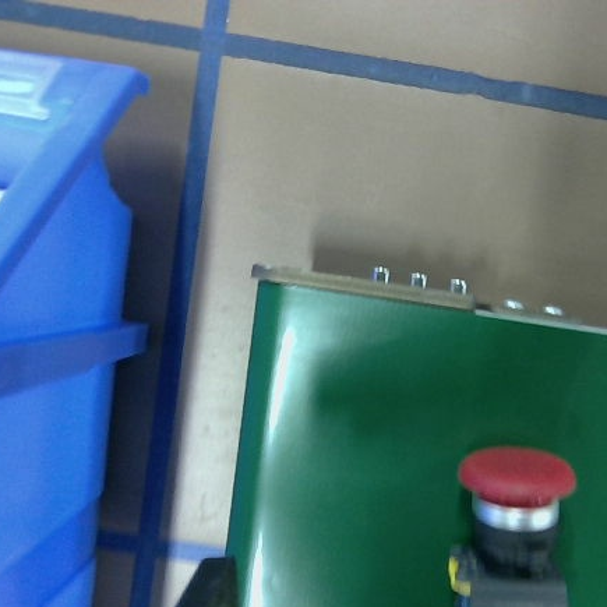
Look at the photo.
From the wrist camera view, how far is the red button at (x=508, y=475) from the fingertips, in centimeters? 7.9 cm away.
